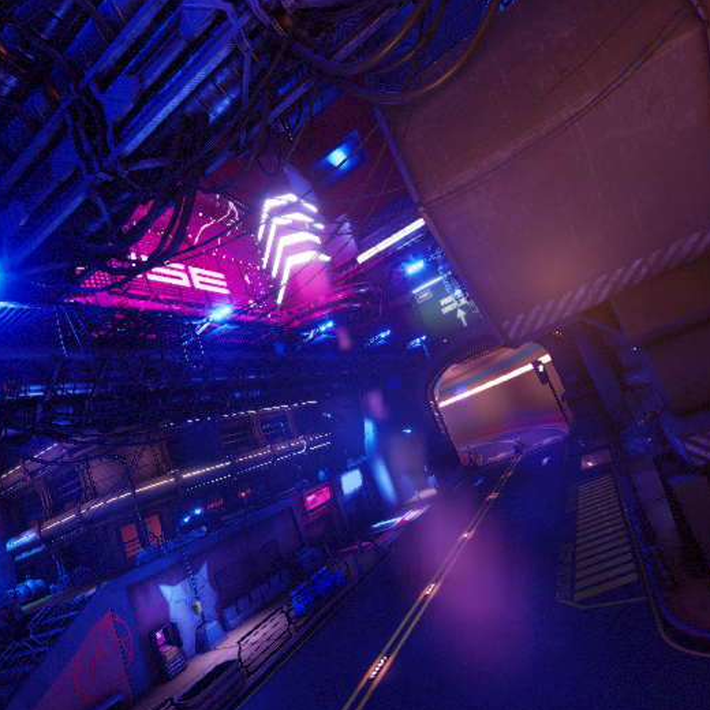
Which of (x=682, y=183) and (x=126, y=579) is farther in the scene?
(x=126, y=579)

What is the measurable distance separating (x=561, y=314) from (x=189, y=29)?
10.8m

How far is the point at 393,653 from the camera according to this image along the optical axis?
13448mm

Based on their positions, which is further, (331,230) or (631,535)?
(331,230)

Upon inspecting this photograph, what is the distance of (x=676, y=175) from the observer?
9.40 metres

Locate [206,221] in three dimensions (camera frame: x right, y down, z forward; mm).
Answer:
(-14232, -12697, 42497)

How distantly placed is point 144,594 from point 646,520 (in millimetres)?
20389

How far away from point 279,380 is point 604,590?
17.7 metres

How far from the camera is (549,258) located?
10.8m

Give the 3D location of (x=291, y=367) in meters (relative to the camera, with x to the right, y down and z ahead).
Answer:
(-3.78, 0.83, 26.03)

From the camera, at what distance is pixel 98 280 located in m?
29.6

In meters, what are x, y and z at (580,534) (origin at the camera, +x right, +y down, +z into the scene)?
(9.01, 7.19, 17.15)

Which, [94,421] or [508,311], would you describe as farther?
[94,421]

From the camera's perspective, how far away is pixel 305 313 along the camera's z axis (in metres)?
37.9

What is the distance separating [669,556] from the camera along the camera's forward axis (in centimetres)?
1254

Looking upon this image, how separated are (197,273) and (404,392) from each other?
22.6 meters

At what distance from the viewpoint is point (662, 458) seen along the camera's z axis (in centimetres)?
1308

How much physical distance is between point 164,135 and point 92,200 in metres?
2.27

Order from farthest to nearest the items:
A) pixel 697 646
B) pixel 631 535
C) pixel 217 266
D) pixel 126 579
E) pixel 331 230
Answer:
pixel 331 230
pixel 217 266
pixel 126 579
pixel 631 535
pixel 697 646

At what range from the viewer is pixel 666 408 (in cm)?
1253

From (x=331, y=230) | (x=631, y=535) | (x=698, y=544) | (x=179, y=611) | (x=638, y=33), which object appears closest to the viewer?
(x=638, y=33)

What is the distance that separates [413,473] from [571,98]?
38459 millimetres

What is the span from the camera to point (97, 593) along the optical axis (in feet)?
57.7
